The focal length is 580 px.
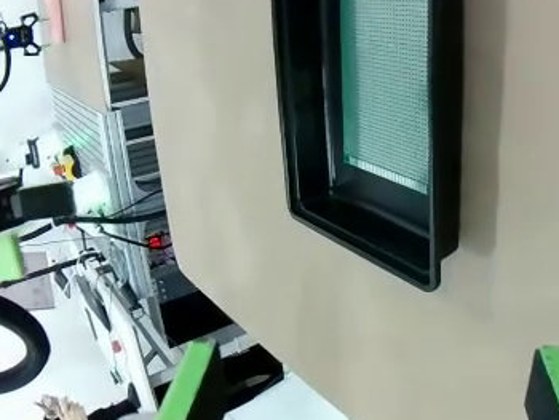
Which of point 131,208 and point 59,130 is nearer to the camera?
point 131,208

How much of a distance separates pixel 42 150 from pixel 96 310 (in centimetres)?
69.6

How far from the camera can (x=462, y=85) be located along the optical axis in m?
0.258

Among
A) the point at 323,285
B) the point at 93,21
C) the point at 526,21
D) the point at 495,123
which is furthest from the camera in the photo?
the point at 93,21

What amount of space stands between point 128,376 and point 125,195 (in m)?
0.795

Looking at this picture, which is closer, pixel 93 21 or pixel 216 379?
pixel 216 379

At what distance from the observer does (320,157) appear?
1.199 ft

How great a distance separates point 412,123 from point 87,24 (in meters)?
1.449

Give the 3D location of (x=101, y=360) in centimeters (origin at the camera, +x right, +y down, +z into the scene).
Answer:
(-97.6, 79.9, 291.2)

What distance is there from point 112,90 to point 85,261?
89.8 centimetres

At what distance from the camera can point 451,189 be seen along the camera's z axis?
27.2 cm

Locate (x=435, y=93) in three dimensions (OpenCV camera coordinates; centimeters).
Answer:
(6.7, -5.1, 23.7)

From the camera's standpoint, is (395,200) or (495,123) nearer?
(495,123)

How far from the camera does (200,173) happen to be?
584 mm

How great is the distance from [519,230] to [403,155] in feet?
0.271

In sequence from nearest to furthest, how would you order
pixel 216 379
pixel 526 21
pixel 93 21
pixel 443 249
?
pixel 216 379 → pixel 526 21 → pixel 443 249 → pixel 93 21

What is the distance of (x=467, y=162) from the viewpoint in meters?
0.271

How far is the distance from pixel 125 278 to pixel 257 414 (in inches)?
46.96

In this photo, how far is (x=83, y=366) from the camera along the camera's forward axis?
286.5 centimetres

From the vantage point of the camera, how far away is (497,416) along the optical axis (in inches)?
11.78

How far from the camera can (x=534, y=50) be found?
0.721ft

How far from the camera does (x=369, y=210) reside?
0.345 metres

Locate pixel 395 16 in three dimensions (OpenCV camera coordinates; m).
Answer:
(0.059, -0.102, 0.284)
